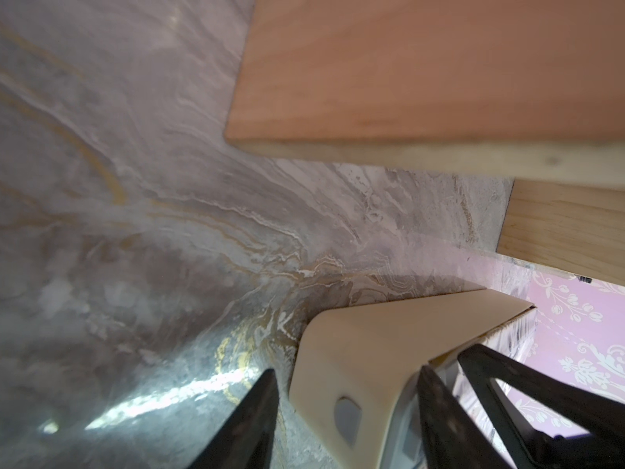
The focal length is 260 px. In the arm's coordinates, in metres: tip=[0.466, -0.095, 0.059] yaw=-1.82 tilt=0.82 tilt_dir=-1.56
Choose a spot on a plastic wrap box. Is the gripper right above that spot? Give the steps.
Plastic wrap box: at (366, 350)
Going straight down, the gripper lands at: (282, 325)
Error right in the picture ≈ 0.017 m
Error up in the picture ≈ -0.002 m
Picture right, in the arm's axes = (cos(yaw), sin(yaw)) = (cos(-1.82), sin(-1.82)) = (-0.247, -0.969)
Picture up, in the arm's axes = (-sin(yaw), cos(yaw)) = (0.969, -0.247)
Move = error right × picture right + error up × picture up = 0.017 × (-0.247, -0.969) + (-0.002) × (0.969, -0.247) = (-0.006, -0.016) m
Goal = tip + move = (0.466, -0.095) + (-0.006, -0.016) = (0.460, -0.111) m
Length of the move = √((-0.006)² + (-0.016)²) = 0.017 m
Lined up (within 0.02 m)? 0.017 < 0.02, so yes
